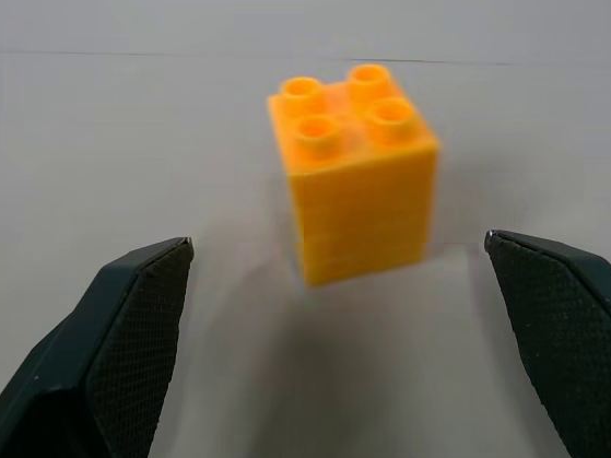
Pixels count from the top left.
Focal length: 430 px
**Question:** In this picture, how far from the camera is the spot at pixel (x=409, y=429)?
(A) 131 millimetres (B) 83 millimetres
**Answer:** (B) 83 millimetres

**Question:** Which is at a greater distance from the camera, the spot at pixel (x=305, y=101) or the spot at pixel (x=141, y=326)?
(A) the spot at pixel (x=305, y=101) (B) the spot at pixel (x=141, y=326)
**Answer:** (A) the spot at pixel (x=305, y=101)

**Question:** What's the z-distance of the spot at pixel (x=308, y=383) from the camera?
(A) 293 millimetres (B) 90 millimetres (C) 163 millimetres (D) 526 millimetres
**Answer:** (B) 90 millimetres

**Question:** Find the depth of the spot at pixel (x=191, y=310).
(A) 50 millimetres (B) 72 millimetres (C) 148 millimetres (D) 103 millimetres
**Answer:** (D) 103 millimetres

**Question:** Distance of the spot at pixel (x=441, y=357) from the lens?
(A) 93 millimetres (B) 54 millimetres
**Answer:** (A) 93 millimetres

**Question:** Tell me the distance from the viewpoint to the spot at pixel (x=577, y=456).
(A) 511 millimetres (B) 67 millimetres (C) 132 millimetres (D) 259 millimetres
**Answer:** (B) 67 millimetres

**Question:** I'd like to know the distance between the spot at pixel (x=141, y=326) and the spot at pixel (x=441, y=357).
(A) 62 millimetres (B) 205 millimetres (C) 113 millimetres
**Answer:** (A) 62 millimetres

